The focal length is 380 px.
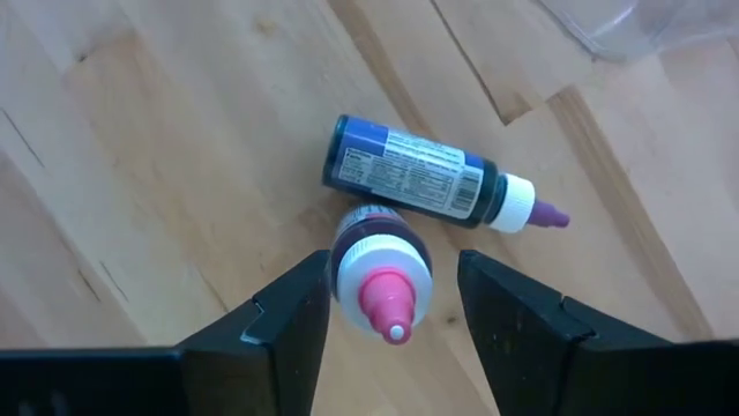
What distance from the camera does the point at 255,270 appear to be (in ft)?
0.661

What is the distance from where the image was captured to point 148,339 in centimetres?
20.3

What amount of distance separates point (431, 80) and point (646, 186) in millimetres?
131

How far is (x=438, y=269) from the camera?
20.5 cm

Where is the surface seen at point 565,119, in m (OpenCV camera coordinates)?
(0.104, -0.046, 0.199)

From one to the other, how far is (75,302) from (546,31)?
0.287 metres

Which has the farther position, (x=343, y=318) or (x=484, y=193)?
(x=343, y=318)

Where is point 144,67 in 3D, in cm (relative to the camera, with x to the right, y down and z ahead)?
(-11.3, -7.1, 19.0)

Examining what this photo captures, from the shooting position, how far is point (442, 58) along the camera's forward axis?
0.637ft

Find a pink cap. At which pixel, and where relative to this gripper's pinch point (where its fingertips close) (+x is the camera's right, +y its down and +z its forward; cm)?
(381, 283), offset (-0.7, 0.4, 0.4)

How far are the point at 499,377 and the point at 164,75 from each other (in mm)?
200

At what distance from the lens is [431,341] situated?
0.209 meters

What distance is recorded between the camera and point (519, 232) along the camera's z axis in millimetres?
204

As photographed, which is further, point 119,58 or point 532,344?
point 119,58

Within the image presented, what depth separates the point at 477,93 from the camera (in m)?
0.197

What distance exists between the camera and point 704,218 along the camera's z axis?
20.7 centimetres

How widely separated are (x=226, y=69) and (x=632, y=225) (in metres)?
0.232

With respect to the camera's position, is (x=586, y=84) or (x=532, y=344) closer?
(x=532, y=344)
